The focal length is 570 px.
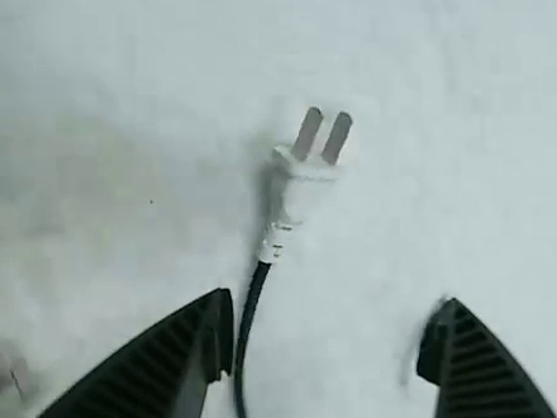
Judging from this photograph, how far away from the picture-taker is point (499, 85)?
0.175m

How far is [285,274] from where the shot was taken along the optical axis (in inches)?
7.62

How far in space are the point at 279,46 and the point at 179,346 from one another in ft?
0.331

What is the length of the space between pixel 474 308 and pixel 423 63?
0.082m

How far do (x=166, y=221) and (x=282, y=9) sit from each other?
75 mm

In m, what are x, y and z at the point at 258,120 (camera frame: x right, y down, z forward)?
(-0.006, -0.027, 0.180)

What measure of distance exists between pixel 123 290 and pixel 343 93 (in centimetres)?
9.9

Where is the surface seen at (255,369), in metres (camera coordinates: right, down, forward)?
(-0.008, 0.057, 0.203)

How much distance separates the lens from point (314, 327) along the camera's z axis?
7.82 inches

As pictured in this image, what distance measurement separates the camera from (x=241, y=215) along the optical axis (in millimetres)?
188

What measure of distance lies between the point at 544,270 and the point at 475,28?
0.080 meters

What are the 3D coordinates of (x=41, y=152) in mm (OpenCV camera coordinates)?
(-77, -18, 185)

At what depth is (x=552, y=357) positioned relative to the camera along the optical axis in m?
0.199

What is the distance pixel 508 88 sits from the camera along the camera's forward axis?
0.573 ft

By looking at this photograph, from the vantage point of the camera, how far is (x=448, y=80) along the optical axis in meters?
0.175

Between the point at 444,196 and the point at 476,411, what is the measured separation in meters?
0.101

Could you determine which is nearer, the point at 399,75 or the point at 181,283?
the point at 399,75

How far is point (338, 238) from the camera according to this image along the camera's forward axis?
0.189 meters

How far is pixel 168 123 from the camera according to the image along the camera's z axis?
181 mm

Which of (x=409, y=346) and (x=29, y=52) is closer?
(x=29, y=52)
